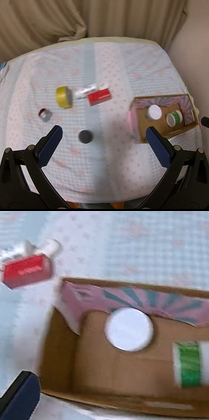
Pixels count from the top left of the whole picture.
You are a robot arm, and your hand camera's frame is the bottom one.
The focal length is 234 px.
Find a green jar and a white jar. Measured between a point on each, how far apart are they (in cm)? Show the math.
Green jar: at (193, 363), depth ≈ 30.4 cm
White jar: at (128, 329), depth ≈ 35.2 cm
Gap across the image ≈ 9.9 cm
Depth gap = 35.2 − 30.4 = 4.8 cm
Total distance = √(gap across the image² + depth gap²) = √(9.9² + 4.8²) = 11.0 cm
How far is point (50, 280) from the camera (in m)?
0.446
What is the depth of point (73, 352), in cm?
36.9
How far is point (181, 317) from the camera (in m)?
0.370
